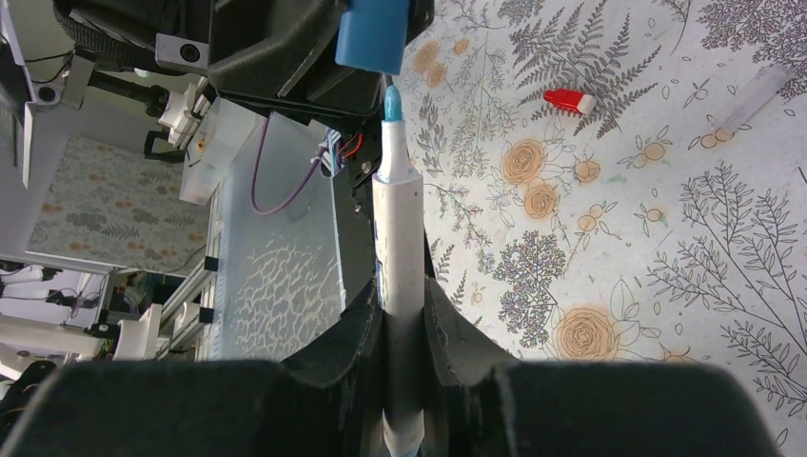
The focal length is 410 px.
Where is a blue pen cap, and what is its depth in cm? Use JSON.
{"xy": [371, 43], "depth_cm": 7.9}
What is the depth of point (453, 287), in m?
0.354
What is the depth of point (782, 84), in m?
0.218
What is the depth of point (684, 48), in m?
0.266
